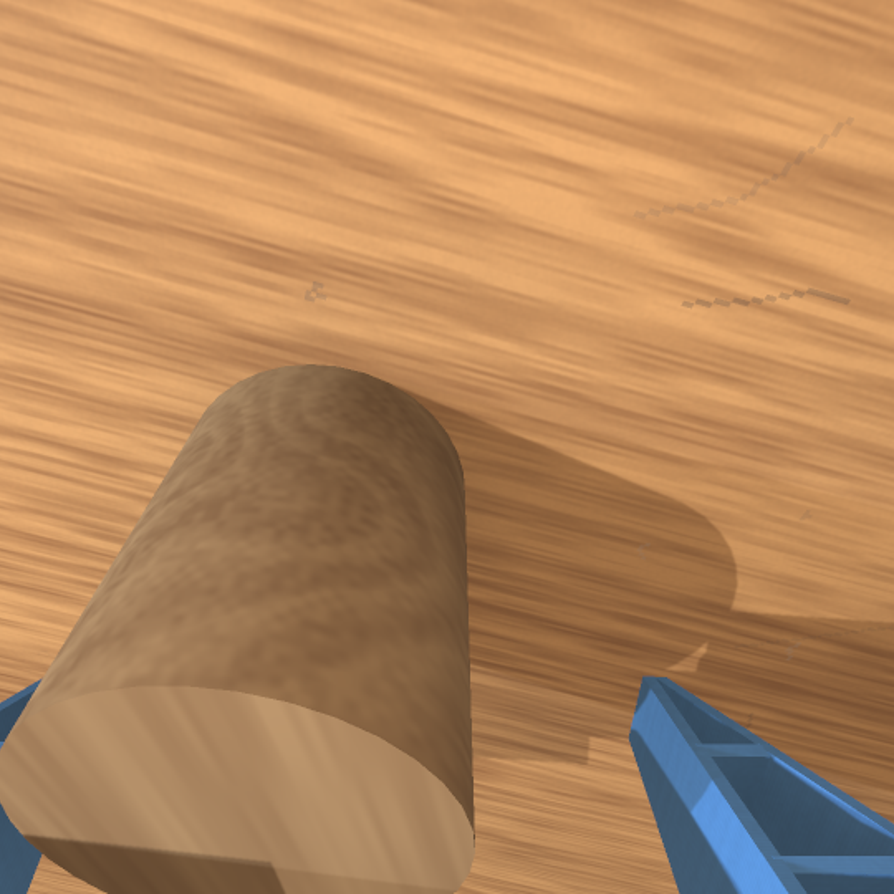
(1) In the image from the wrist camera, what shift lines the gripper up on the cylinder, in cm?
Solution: left: 0.6cm, up: 3.6cm
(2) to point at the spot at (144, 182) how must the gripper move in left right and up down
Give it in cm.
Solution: left: 2.6cm, up: 6.9cm
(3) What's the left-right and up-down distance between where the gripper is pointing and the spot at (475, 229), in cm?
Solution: right: 1.5cm, up: 6.4cm
